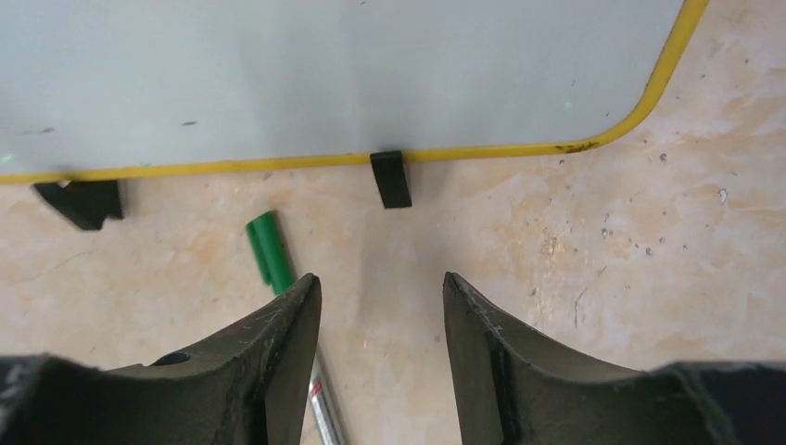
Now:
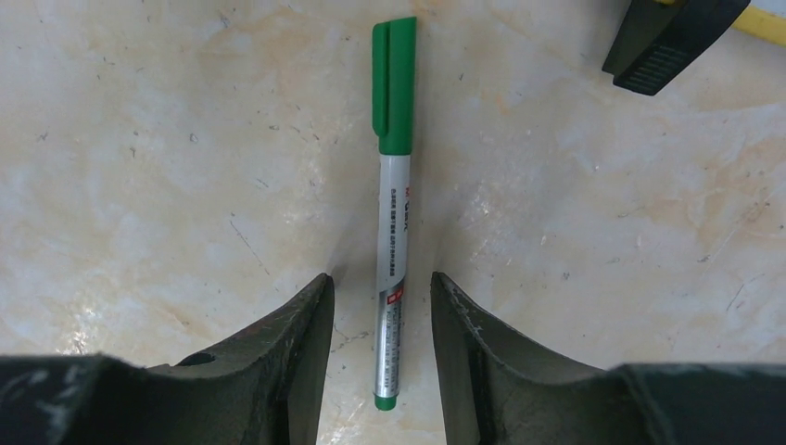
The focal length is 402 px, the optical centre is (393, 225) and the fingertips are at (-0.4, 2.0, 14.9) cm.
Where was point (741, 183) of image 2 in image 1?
[526, 230]
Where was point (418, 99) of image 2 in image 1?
[291, 254]
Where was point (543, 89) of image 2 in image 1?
[362, 221]
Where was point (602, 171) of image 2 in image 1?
[424, 256]
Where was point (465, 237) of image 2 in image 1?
[353, 333]
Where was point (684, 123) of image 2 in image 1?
[462, 207]
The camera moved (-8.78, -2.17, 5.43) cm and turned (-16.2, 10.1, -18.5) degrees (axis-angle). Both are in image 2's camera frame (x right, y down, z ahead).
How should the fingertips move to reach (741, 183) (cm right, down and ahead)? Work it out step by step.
Match in image 1: (526, 230)
Lens distortion: small
Corrected for the turn = (526, 230) rotated by (16.2, -10.1, 18.5) degrees = (464, 148)
Parallax in x = 464 - 741 = -277 px
Pixels from centre = 464 - 393 = 71 px
Depth = (focal length * move right - pixels from centre * move ahead) / parallax = (402 * (-8.78) - 71 * 5.43) / (-277) = (-3529.56 - 385.53) / (-277) = -3915.09 / (-277) = 14.1 cm
Right of the camera ~ 12.4 cm
Down from the camera ~ -1.5 cm
Offset = (right, down, depth) - fingertips = (12.4, -1.5, 14.1) - (-0.4, 2.0, 14.9) = (12.8, -3.5, -0.8) cm
Would the fingertips close on that exact spot? no
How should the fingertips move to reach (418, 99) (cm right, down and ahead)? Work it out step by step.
Match in image 1: (291, 254)
Lens distortion: small
Corrected for the turn = (291, 254) rotated by (16.2, -10.1, 18.5) degrees = (222, 89)
Parallax in x = 222 - 418 = -196 px
Pixels from centre = 222 - 393 = -171 px
Depth = (focal length * move right - pixels from centre * move ahead) / parallax = (402 * (-8.78) - (-171) * 5.43) / (-196) = (-3529.56 - (-928.53)) / (-196) = -2601.03 / (-196) = 13.3 cm
Right of the camera = (x - centre x) * depth / focal length = (418 - 393) * 13.3 / 402 = 0.8 cm
Down from the camera = (y - centre y) * depth / focal length = (99 - 225) * 13.3 / 402 = -4.2 cm
Offset = (right, down, depth) - fingertips = (0.8, -4.2, 13.3) - (-0.4, 2.0, 14.9) = (1.2, -6.2, -1.6) cm
Would the fingertips close on that exact spot? no
